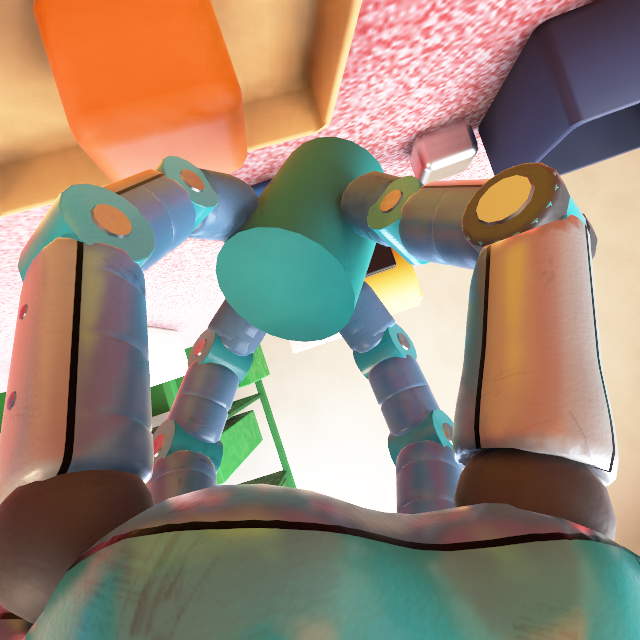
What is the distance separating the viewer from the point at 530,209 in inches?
2.44

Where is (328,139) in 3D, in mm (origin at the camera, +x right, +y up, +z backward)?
(2, 53, -131)

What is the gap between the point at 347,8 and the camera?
5.59 inches

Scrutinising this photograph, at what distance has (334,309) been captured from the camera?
0.110 metres

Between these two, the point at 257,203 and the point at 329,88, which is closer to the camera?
the point at 257,203

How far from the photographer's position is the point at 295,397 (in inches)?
135.08

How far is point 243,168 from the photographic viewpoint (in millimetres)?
296

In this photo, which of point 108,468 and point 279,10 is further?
point 279,10

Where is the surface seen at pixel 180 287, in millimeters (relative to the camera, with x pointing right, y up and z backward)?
(-181, 42, -579)

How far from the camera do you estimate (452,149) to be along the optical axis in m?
0.330

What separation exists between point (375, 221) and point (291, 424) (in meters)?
3.446

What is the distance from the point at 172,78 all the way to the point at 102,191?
0.072m

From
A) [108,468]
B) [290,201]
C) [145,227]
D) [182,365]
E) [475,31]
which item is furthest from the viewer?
[182,365]

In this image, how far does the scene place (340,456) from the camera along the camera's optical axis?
3.389m

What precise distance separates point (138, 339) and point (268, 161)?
0.862ft

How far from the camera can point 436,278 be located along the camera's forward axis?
3.347 metres

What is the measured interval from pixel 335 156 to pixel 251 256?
41mm

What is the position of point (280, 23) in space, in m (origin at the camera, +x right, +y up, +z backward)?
(-0.015, 0.114, -0.171)

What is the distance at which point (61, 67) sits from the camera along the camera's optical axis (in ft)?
0.396

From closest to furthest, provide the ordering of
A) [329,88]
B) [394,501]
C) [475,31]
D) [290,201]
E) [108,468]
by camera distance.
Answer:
[108,468] < [290,201] < [329,88] < [475,31] < [394,501]

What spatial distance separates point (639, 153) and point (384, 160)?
3.797 meters

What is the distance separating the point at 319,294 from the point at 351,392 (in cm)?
333.9

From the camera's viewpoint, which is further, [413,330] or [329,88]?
[413,330]
